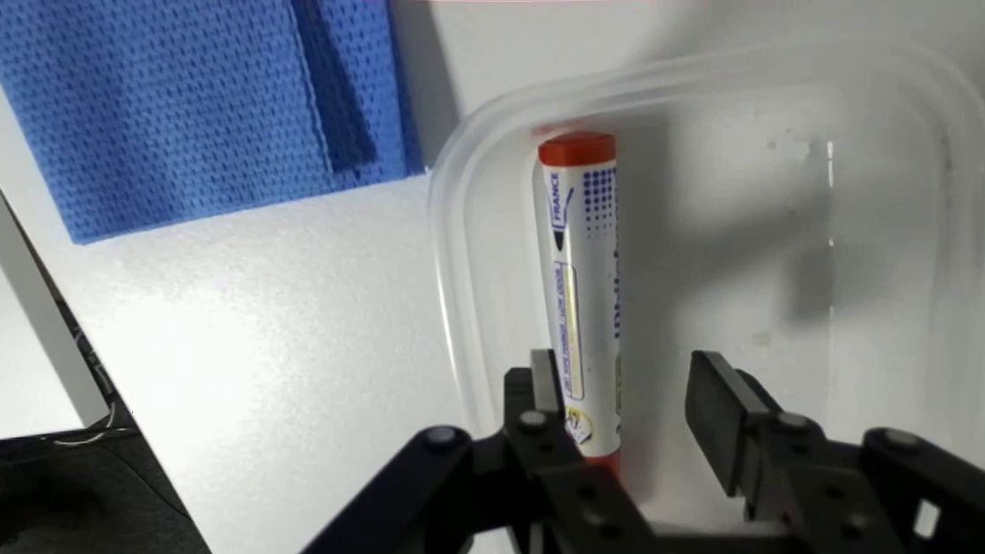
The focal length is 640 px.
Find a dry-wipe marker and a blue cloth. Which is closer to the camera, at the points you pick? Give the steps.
Dry-wipe marker: at (579, 152), depth ≈ 16.8 cm
Blue cloth: at (203, 107), depth ≈ 19.9 cm
Comparison: 16.8 < 19.9
Answer: dry-wipe marker
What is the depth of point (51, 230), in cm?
24.0
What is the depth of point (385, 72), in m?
0.183
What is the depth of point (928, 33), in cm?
16.3
